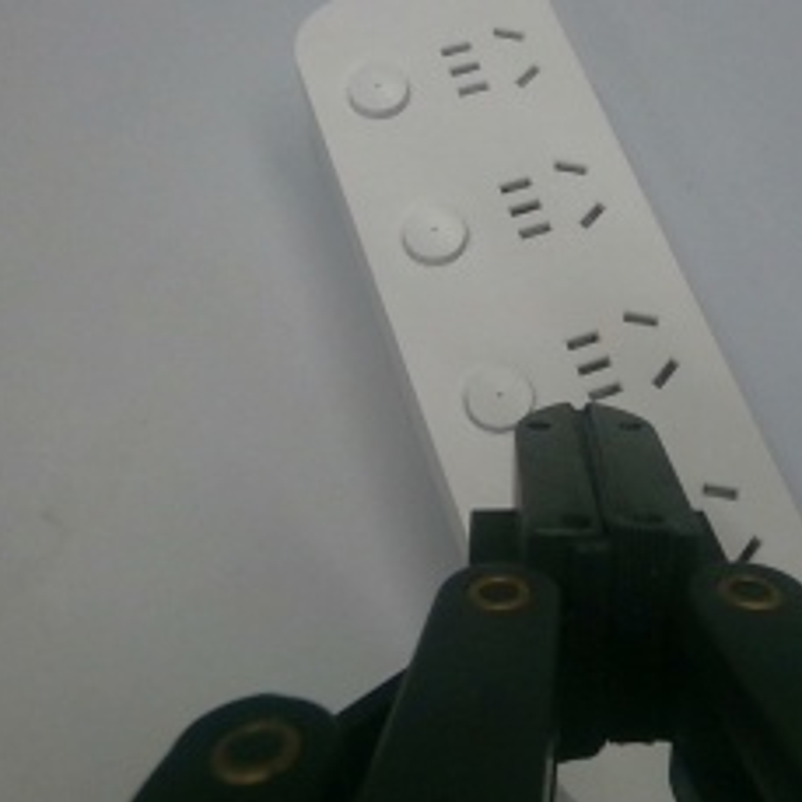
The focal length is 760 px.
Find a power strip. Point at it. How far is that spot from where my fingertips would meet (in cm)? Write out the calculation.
Where the fingertips would meet: at (556, 464), depth ≈ 11.2 cm
Power strip: at (537, 295), depth ≈ 17.0 cm
Forward = object depth - fingertip depth = 17.0 - 11.2 = 5.8 cm
Right of the fingertips ≈ 0.0 cm
Down from the fingertips ≈ -3.4 cm
Total distance = √(forward² + right² + down²) = √(5.8² + 0.0² + (-3.4)²) = 6.7 cm
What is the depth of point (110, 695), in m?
0.169
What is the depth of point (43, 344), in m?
0.193
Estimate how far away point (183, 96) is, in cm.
21.9
